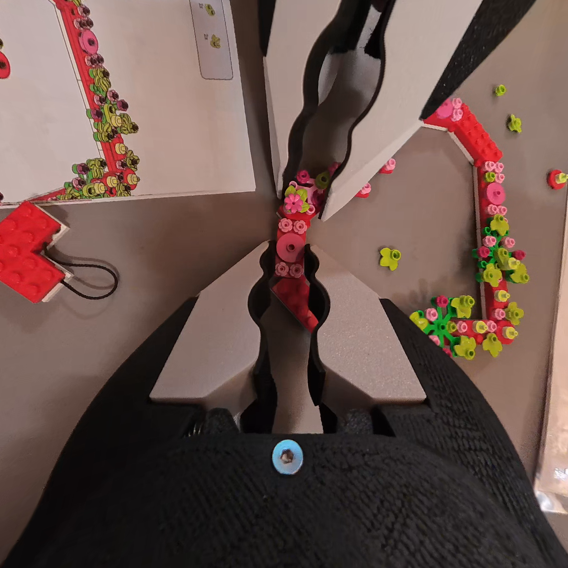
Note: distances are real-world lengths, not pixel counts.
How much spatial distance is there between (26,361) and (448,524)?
166 mm

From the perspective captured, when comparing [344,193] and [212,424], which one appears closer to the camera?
[212,424]

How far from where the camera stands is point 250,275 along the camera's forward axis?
10.7 centimetres

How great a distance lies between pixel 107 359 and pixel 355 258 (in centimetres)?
14.6

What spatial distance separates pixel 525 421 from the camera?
19.9cm

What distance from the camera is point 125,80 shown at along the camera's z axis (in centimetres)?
13.4

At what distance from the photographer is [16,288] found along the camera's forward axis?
118mm

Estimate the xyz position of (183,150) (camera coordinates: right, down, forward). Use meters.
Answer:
(-0.054, -0.073, 0.143)

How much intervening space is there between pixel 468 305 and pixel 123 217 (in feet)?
0.685

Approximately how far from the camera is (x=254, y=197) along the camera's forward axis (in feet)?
0.503

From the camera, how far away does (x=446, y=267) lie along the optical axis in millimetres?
185

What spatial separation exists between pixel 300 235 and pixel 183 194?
0.067m

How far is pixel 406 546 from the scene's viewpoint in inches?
1.65

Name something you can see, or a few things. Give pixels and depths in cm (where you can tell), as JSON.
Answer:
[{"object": "open instruction booklet", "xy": [150, 106], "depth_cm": 13.8}, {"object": "black cord", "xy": [113, 288]}, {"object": "loose lime flower", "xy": [390, 257], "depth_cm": 17.2}]

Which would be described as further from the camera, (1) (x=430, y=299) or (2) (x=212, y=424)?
(1) (x=430, y=299)

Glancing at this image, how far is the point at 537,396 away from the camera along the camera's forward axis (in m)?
0.203

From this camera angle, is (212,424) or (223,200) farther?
(223,200)

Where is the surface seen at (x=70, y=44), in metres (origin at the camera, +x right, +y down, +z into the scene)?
(-0.103, -0.117, 0.127)
